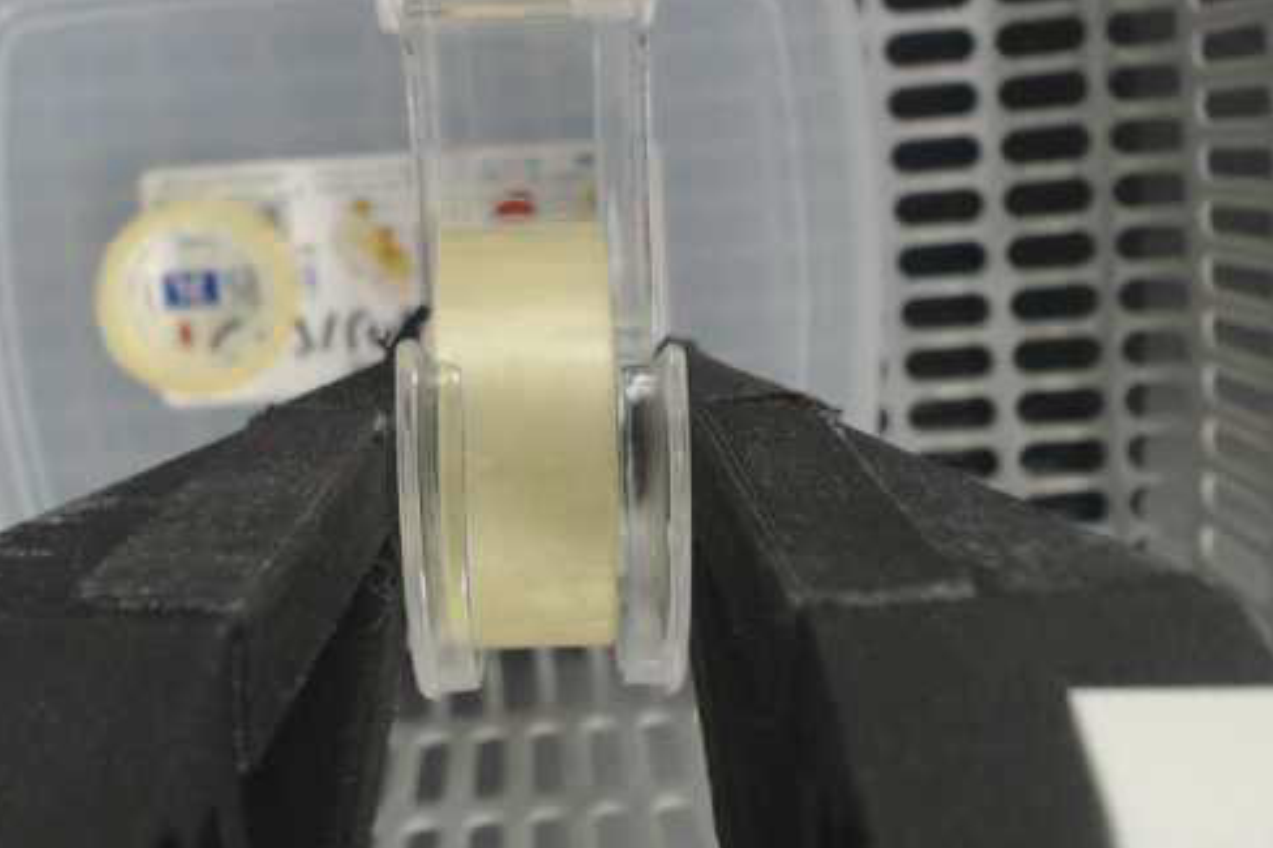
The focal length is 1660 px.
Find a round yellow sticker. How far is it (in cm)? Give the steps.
Pixel: (199, 288)
Edges: (95, 298), (298, 298)
Size in pixels = 298 − 95 = 203 px
True size ≈ 4.3 cm
Distance = focal length × true size ÷ size in pixels = 1660 × 4.3 ÷ 203 = 35.2 cm
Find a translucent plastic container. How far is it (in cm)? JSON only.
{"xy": [89, 58], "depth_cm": 36.3}
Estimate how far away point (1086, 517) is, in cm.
46.8
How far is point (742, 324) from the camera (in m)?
0.378
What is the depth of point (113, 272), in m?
0.354
